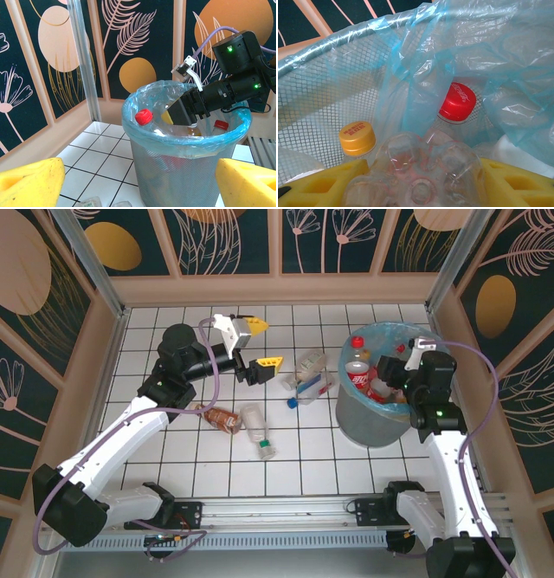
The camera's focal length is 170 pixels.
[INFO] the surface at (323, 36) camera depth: 52.4 centimetres
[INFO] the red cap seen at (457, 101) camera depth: 12.5 centimetres
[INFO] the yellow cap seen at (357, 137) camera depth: 14.1 centimetres
